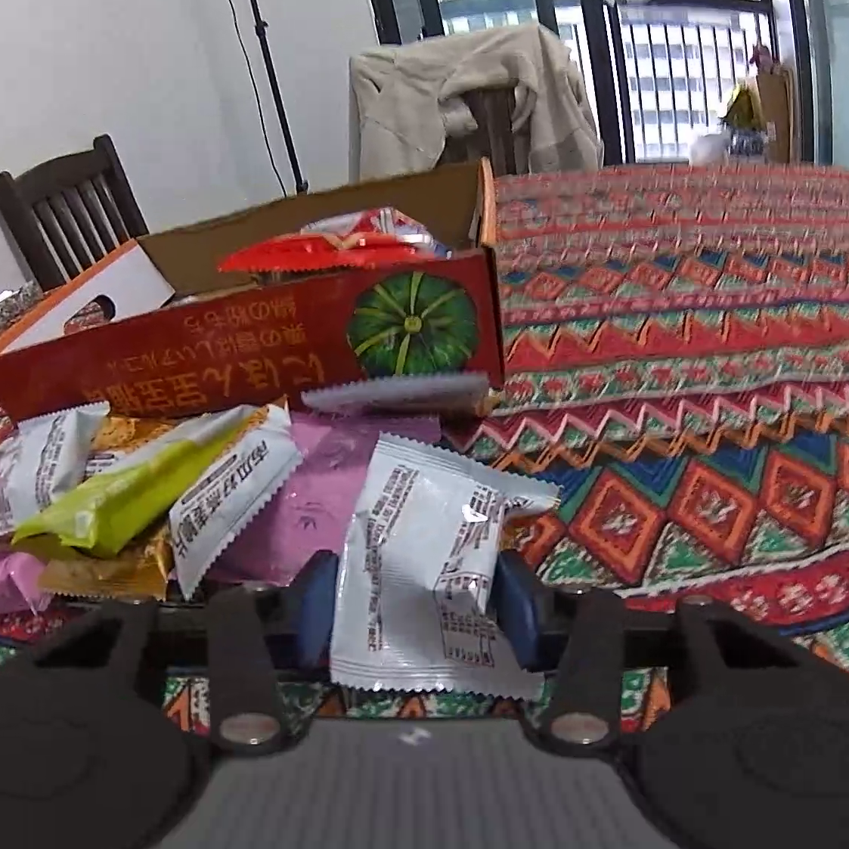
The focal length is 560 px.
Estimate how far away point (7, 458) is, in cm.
20.6
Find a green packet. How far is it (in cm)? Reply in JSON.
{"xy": [111, 507], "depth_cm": 16.3}
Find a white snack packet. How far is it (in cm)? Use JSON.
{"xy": [422, 545], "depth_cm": 13.0}
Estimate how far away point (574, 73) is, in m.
0.928
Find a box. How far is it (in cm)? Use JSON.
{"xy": [249, 344], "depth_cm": 25.4}
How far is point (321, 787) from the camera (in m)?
0.047
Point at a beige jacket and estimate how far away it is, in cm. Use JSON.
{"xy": [409, 91], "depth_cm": 101.8}
